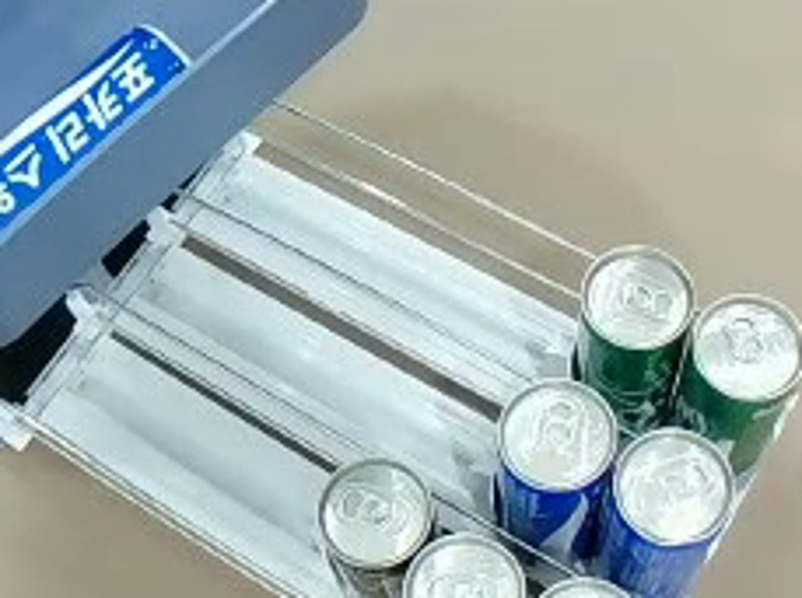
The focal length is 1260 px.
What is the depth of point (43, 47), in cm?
57.4
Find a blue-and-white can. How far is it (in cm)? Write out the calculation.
Pixel: (555, 428)
Opposite edges: (498, 454), (604, 480)
Size in pixels = sqrt((604 - 498)**2 + (480 - 454)**2) = 109 px
Physical size ~ 4.6 cm
Depth = focal length * physical size / size in pixels = 1260 * 4.6 / 109 = 53.2 cm
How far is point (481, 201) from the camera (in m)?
0.742
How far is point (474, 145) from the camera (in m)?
0.758
